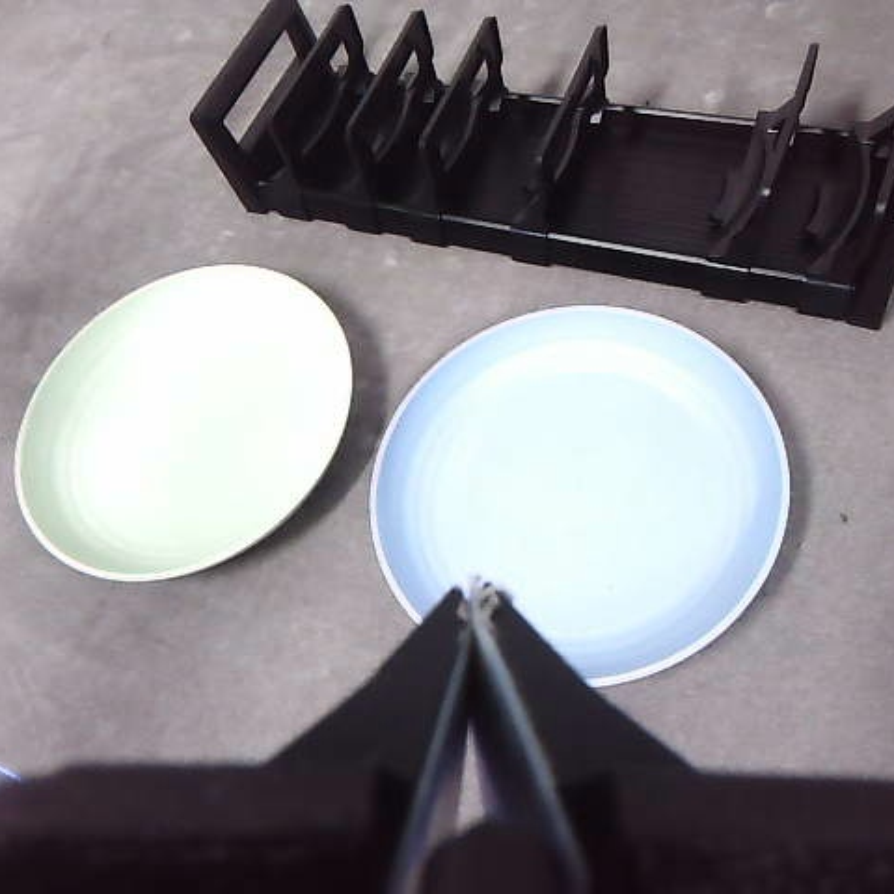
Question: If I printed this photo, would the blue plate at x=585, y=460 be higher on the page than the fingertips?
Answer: yes

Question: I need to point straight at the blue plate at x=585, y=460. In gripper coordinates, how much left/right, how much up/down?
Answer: right 5.4cm, down 9.2cm

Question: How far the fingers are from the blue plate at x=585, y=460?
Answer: 30.3cm

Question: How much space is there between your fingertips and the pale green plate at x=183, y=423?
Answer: 40.2cm

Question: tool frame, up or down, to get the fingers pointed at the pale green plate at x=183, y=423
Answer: down

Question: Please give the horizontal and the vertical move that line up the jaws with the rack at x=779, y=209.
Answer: right 16.3cm, up 2.6cm

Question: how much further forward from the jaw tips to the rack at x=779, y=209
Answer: 35.9cm

